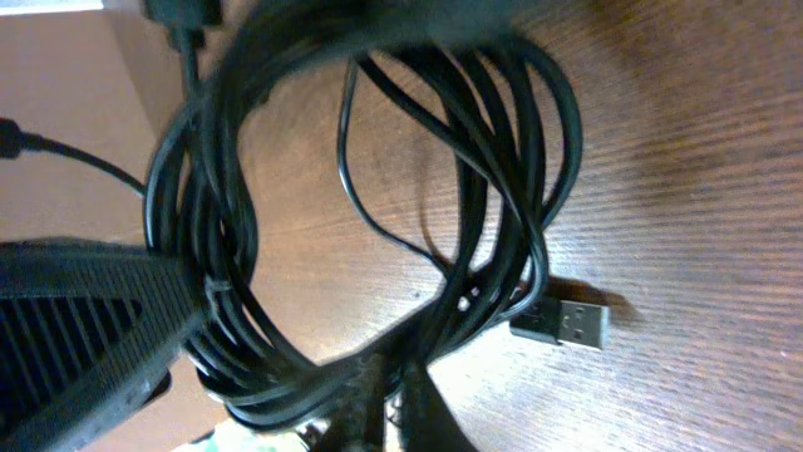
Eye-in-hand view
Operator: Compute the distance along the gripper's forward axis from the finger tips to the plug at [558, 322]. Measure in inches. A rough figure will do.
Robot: 1 in
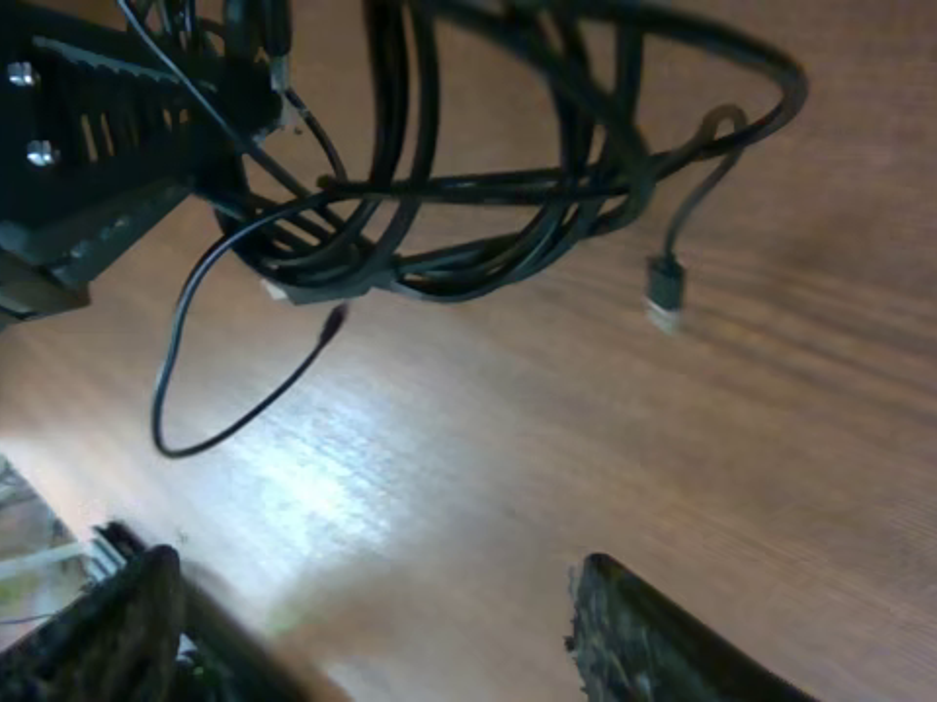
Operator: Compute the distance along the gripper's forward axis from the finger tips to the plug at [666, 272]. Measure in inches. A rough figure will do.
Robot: 7 in
